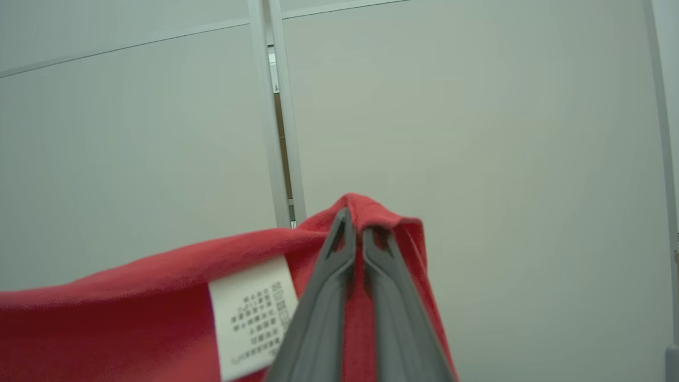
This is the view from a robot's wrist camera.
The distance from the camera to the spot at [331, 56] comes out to 78.0 cm.
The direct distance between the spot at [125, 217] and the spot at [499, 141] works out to 104.9 cm.
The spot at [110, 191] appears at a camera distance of 83.2 cm.
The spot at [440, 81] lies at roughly 75.4 cm from the camera.
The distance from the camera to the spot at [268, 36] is 80.3 cm.
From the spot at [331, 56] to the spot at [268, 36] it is 18.8 cm.
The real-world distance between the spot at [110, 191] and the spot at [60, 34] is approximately 49.1 cm.
